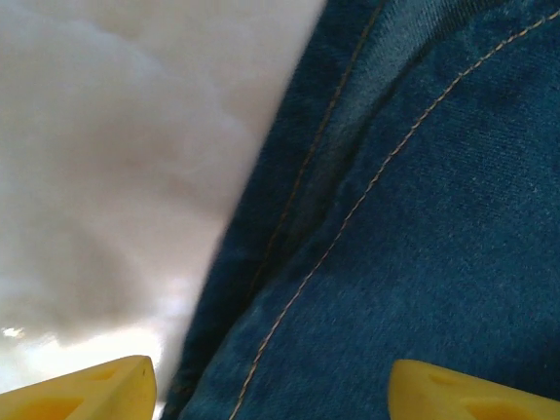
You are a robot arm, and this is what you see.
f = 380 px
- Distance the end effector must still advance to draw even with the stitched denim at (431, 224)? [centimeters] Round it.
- About 4 cm.
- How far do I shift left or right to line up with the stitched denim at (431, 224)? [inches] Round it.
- About 2 in to the right, I think.
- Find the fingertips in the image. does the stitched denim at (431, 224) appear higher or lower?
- The stitched denim at (431, 224) is higher in the image.
